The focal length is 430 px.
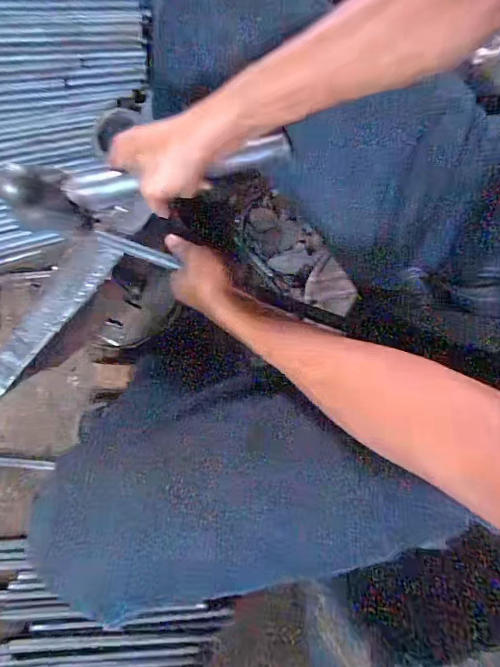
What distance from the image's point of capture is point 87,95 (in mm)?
746

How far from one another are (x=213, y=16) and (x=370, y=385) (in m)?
0.815

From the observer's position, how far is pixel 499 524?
9.95 inches

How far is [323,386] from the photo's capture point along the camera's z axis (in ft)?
1.043

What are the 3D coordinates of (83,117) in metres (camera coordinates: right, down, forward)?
(-0.323, -0.423, 0.755)

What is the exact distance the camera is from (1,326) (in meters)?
0.784

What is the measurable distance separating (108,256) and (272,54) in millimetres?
277

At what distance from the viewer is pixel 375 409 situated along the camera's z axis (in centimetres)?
29.8

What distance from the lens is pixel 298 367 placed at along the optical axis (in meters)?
0.332

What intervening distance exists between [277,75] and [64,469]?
719 millimetres

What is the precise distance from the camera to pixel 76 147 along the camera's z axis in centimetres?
77.0

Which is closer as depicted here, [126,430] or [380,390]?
[380,390]

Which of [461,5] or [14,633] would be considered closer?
[461,5]

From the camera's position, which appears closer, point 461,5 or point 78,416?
point 461,5

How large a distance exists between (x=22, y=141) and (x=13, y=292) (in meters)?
0.294

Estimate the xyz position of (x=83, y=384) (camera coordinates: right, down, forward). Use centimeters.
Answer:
(-30.9, 8.5, 78.8)

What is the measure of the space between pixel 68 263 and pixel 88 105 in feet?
1.528

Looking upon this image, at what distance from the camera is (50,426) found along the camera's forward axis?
0.776 m

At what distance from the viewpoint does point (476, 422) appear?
10.97 inches

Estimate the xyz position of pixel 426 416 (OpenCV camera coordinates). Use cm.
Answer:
(11.2, 4.9, 28.8)

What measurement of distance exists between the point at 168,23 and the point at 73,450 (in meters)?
0.825
